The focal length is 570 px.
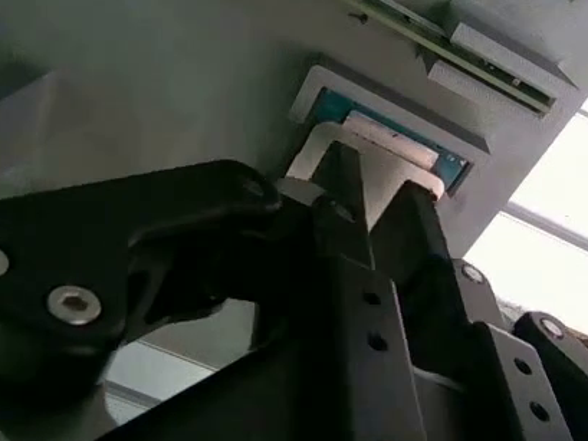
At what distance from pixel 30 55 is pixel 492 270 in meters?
0.166

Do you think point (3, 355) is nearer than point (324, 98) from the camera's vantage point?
Yes

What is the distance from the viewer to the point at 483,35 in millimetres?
132

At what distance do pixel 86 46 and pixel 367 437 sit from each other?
0.147 m

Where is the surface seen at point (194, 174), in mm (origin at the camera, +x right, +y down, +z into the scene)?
(-19, -9, 111)

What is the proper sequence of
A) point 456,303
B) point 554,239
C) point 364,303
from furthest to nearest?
point 554,239
point 456,303
point 364,303

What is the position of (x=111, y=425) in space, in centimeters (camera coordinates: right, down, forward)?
(-2.2, 2.5, 7.2)

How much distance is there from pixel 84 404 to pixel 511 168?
14.1 cm

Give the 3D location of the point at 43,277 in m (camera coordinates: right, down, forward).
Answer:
(-0.031, 0.007, 0.073)

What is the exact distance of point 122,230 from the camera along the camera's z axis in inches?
3.47

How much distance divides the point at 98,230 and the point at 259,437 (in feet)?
0.126

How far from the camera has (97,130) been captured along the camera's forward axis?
0.604 ft

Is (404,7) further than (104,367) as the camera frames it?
Yes

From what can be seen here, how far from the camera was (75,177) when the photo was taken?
19.4cm

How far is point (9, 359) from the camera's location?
2.64 inches

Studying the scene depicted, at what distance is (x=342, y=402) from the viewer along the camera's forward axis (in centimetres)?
7.0

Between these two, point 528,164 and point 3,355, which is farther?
point 528,164

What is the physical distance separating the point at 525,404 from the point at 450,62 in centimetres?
8.5

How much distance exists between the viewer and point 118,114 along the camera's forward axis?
18.0cm

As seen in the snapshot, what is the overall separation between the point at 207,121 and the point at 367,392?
12.3 centimetres

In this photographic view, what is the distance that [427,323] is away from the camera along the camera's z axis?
115 millimetres

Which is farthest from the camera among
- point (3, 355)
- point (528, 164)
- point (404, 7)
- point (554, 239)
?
point (554, 239)

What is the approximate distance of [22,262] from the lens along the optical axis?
0.074 m
